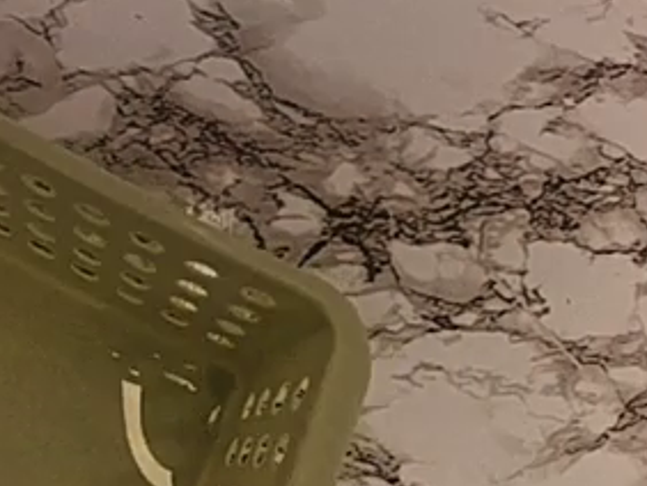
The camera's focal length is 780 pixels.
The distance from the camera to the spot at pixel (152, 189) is 10.3 inches.
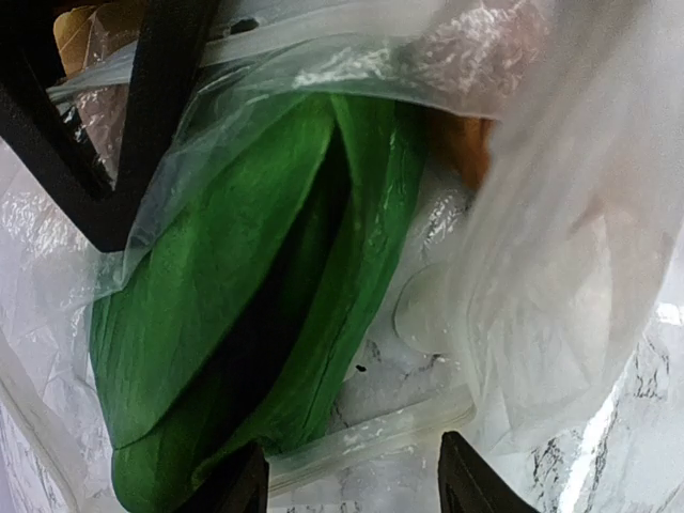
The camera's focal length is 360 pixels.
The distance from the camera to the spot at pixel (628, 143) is 3.5 inches.
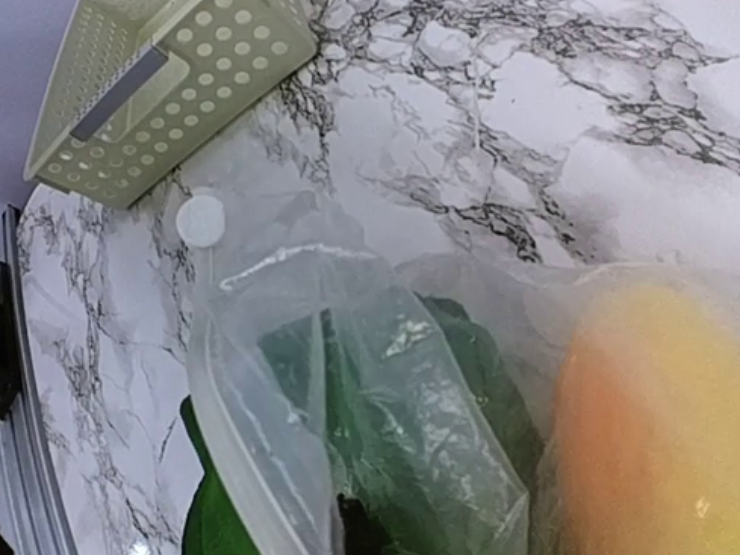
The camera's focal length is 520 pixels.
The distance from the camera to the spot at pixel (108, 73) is 16.3 inches.
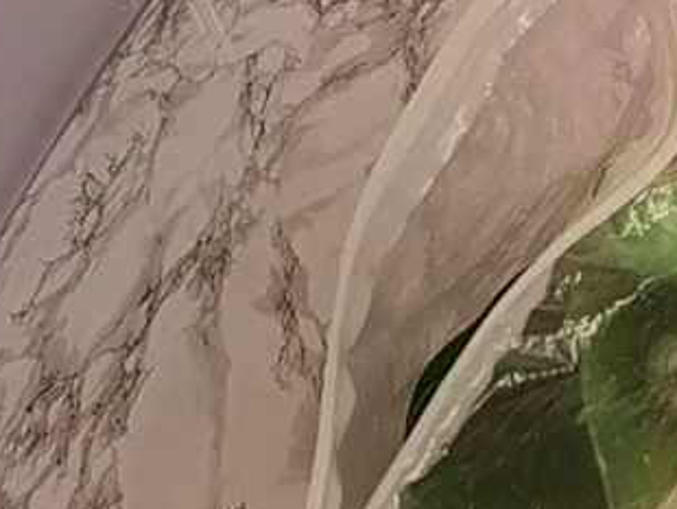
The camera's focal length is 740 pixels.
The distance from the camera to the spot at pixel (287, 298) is 18.3 inches.
